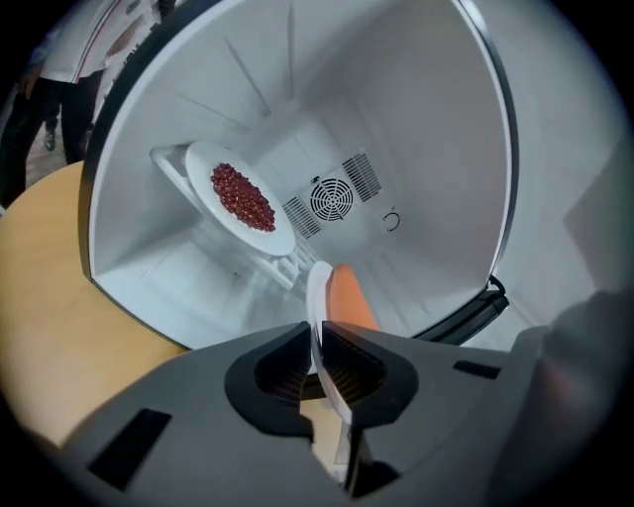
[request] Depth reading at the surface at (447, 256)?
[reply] roughly 221 mm
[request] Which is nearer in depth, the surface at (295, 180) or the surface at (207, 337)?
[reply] the surface at (207, 337)
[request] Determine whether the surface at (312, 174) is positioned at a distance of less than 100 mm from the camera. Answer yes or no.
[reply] no
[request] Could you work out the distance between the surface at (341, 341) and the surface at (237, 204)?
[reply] roughly 129 mm
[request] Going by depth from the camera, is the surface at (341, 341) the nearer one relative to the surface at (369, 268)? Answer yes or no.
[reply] yes
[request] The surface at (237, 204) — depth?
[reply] roughly 116 mm
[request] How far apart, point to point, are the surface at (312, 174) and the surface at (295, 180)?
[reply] roughly 31 mm
